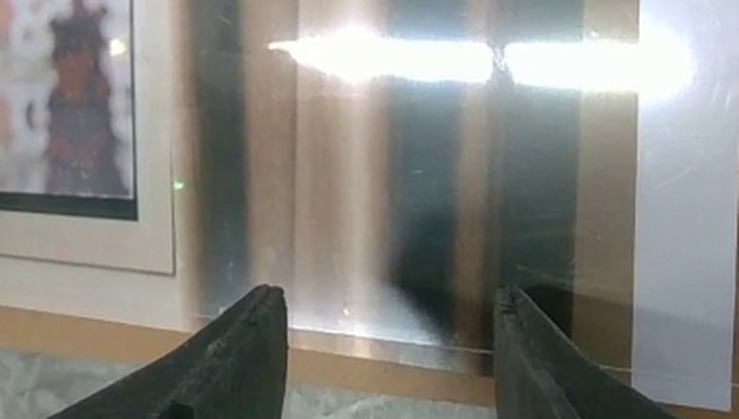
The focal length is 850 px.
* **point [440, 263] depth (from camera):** 16 cm
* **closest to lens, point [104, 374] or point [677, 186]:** point [677, 186]
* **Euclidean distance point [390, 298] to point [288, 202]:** 3 cm
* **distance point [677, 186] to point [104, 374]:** 15 cm
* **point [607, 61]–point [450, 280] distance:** 5 cm
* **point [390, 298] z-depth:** 17 cm
